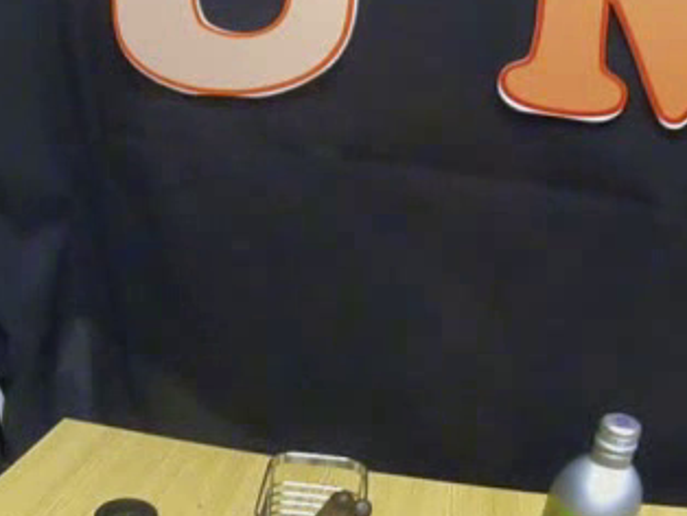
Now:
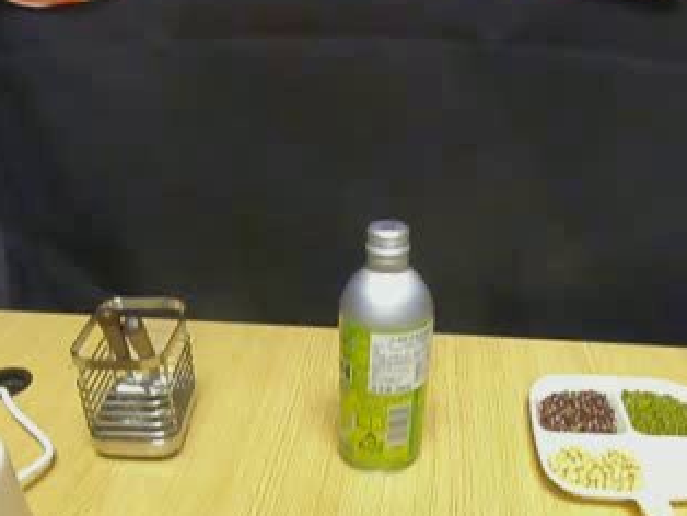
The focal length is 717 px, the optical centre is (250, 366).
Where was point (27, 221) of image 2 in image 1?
[120, 323]
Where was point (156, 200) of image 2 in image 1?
[287, 322]
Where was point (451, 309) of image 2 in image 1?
hidden
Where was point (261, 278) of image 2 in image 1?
[385, 420]
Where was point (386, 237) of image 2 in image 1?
[619, 433]
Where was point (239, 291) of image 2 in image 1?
[360, 431]
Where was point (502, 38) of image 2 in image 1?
[679, 204]
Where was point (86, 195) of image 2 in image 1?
[207, 306]
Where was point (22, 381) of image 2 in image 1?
out of view
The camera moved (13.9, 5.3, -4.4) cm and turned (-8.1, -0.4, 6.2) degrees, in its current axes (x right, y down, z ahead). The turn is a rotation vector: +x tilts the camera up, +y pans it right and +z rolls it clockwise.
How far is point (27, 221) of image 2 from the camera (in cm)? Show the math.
In image 1: (120, 323)
Lens distortion: too large to triangulate
Estimated depth: about 87.5 cm
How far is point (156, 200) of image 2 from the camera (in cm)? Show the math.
In image 1: (287, 322)
Lens distortion: too large to triangulate
Estimated depth: about 78.7 cm
